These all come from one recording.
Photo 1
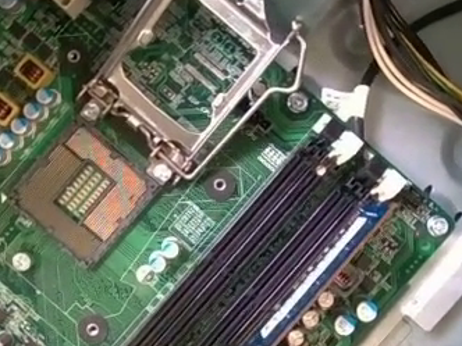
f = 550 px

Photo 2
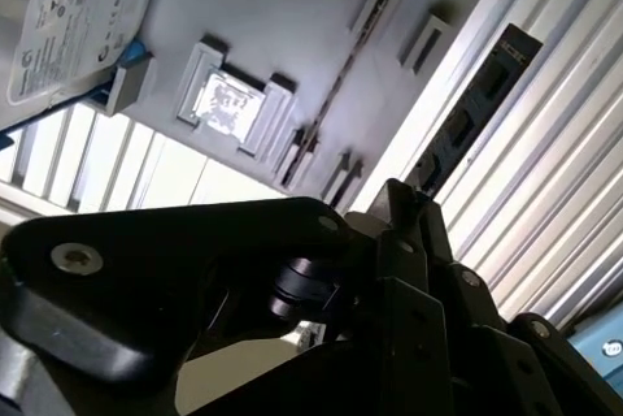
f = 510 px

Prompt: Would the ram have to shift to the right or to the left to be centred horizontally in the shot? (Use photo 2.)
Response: Left

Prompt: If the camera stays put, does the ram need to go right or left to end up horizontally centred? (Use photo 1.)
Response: Left

